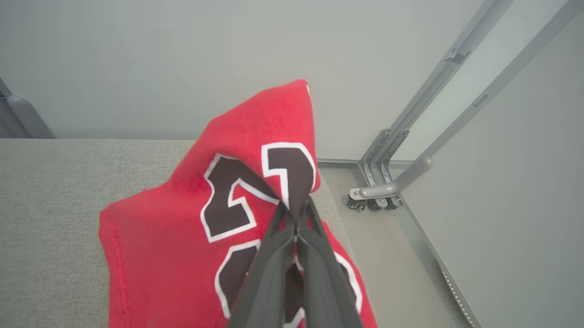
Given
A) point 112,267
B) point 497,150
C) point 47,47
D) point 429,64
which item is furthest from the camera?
point 429,64

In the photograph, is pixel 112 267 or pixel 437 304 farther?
pixel 437 304

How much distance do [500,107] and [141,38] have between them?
0.752m

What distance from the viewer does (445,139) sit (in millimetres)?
597

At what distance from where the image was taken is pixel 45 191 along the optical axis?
232 millimetres

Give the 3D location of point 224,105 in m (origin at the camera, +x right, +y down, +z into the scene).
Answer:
(-0.163, -0.190, 0.570)

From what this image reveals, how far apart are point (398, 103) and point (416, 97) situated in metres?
0.052

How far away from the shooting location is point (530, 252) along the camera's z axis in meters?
0.424

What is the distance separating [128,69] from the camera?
46.5 centimetres

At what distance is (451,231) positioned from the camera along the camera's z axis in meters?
0.592

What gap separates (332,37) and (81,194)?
0.511 meters

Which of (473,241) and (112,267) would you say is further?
(473,241)

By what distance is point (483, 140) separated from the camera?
0.506 metres

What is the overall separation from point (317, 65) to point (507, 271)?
0.625 meters

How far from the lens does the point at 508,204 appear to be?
0.461 meters

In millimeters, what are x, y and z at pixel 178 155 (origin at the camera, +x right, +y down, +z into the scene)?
(-154, -35, 314)

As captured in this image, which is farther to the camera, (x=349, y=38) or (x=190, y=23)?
(x=349, y=38)

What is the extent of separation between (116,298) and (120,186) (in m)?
0.133

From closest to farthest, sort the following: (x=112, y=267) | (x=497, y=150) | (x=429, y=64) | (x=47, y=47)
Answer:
1. (x=112, y=267)
2. (x=47, y=47)
3. (x=497, y=150)
4. (x=429, y=64)

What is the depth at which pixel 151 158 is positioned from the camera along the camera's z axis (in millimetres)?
299

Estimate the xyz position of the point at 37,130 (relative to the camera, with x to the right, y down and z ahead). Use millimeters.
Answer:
(-599, -119, 513)

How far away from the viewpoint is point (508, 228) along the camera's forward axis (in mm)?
461

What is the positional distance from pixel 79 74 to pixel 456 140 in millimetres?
887
